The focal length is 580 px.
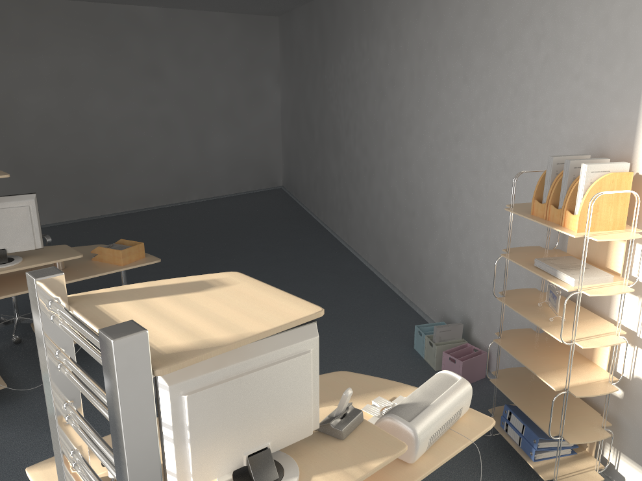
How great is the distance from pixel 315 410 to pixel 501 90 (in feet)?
8.60

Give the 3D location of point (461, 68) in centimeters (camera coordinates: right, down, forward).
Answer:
(101, -123, 410)

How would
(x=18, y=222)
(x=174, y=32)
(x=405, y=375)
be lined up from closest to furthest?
1. (x=18, y=222)
2. (x=405, y=375)
3. (x=174, y=32)

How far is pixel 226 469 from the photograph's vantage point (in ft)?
5.41

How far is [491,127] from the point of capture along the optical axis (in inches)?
149

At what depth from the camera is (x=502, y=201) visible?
3.73 meters

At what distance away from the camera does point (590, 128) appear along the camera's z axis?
9.56 feet

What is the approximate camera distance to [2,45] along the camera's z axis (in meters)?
7.27

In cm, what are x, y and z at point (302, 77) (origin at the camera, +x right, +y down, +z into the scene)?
(-28, -246, 866)

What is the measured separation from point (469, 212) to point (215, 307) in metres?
3.01

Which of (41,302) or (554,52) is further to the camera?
(554,52)

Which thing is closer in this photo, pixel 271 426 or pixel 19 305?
pixel 271 426

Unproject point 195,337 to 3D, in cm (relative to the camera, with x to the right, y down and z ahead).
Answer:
(-29, 22, 132)

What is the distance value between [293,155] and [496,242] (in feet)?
20.5

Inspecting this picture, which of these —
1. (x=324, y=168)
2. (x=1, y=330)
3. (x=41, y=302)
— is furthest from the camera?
(x=324, y=168)

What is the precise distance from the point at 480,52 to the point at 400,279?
236 cm

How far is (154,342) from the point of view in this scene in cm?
129

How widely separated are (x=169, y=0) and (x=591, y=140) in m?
6.46

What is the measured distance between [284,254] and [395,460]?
4.84 metres

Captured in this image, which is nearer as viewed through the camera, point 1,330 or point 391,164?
point 1,330

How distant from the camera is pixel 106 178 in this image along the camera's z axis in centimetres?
851

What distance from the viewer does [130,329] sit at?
1.15 m

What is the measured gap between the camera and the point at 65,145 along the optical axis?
8.03 metres
